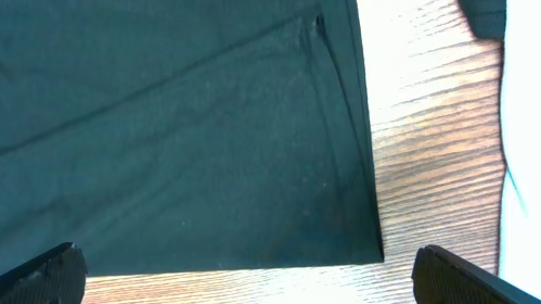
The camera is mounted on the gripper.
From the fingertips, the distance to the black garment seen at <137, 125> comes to 219 millimetres.
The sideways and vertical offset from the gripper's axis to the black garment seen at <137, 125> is 93 millimetres to the left and 43 millimetres down.
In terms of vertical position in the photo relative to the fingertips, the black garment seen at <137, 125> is further up.
